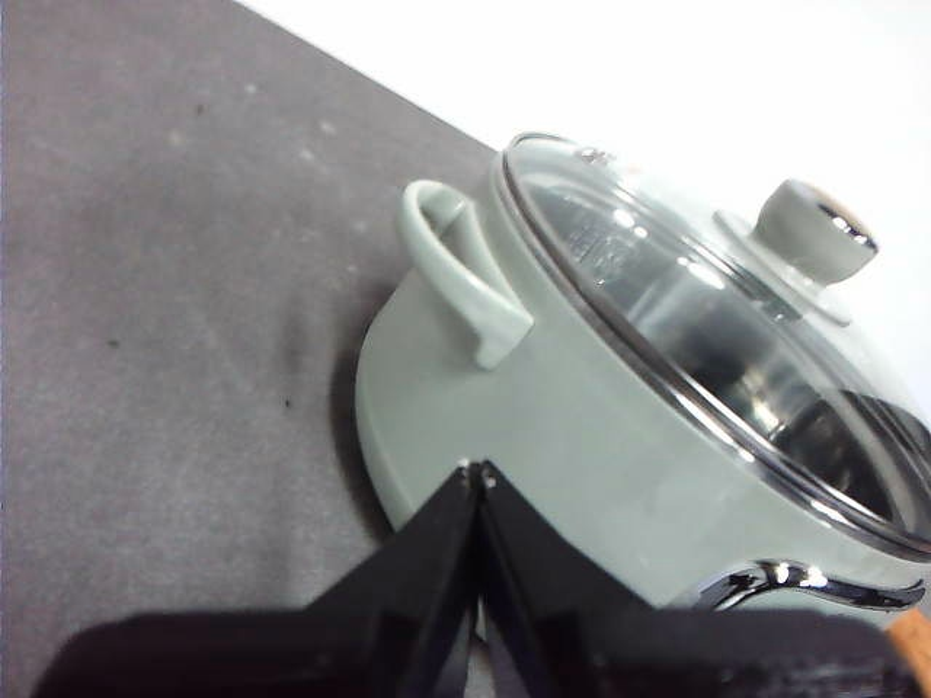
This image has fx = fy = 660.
Would turning the camera right swing it away from or toward the pot at column 650, row 355? -> toward
Suppose the image is mirrored across its vertical midline. Is the pot at column 650, row 355 then left or right of centre? -> left
